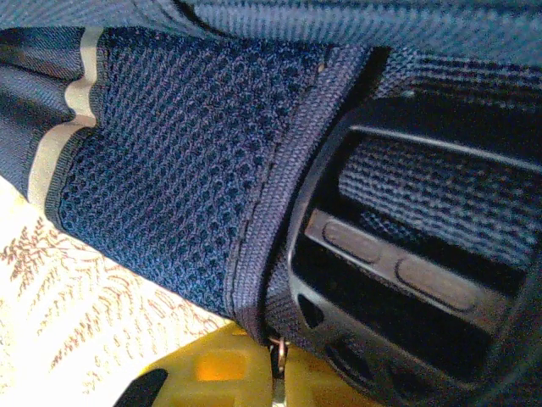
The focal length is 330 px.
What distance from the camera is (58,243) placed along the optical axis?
159 mm

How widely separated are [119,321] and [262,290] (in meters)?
0.092

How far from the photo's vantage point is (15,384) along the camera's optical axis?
135mm

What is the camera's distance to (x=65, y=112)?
3.97 inches

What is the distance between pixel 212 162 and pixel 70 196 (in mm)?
48

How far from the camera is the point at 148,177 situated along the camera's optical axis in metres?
0.080

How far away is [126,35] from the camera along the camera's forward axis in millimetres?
82

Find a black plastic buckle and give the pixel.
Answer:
(398, 281)

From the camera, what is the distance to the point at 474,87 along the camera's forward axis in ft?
0.147

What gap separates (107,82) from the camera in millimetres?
89

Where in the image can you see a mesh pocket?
[170, 162]

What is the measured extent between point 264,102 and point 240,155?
1.1cm

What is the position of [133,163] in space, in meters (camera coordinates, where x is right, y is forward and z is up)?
(-0.035, 0.083, 0.010)

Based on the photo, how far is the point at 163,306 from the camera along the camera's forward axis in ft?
0.403

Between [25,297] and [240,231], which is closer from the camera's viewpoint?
[240,231]

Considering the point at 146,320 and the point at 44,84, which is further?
the point at 146,320

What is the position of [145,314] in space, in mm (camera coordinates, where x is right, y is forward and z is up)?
(-49, 124, -42)

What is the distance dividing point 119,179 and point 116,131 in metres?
0.014

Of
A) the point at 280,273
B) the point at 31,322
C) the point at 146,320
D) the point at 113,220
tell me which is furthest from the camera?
the point at 31,322
